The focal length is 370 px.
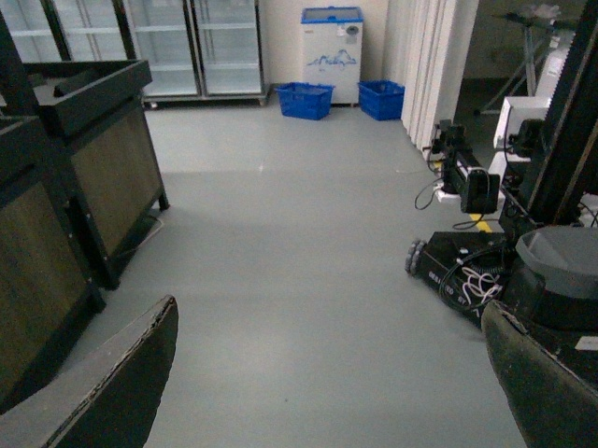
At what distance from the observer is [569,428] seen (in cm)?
7.2

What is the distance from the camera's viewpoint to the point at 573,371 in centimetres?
7.1

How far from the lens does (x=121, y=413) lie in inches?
2.91

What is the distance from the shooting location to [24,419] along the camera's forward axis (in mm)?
60

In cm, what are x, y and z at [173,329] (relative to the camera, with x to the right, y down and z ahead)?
(-3.2, 2.6, 9.4)

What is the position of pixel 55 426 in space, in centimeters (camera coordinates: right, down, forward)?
(-3.9, 3.2, 5.9)

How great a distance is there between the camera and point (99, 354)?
0.240 ft

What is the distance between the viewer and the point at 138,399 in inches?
3.15

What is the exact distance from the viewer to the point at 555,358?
7.4cm

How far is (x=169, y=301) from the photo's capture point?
3.64 inches

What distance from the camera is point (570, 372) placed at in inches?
2.79

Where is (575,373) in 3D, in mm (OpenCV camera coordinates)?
(53, 28, 70)
